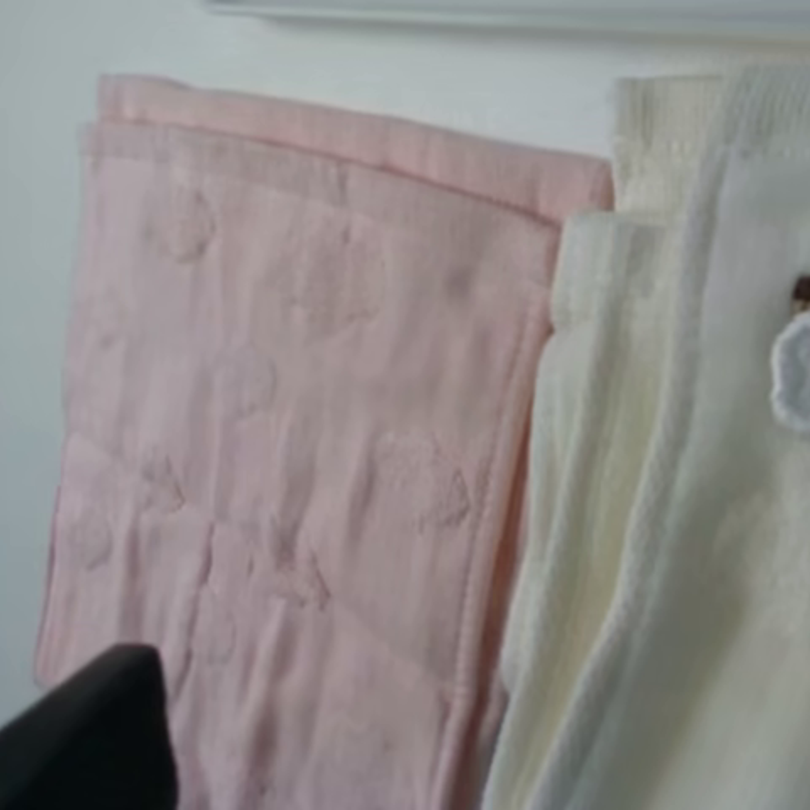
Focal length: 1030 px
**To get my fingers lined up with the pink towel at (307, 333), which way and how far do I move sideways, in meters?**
Probably 0.051 meters to the left.

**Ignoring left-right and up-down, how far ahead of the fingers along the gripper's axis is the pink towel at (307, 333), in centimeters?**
About 18.2 centimeters, forward only.

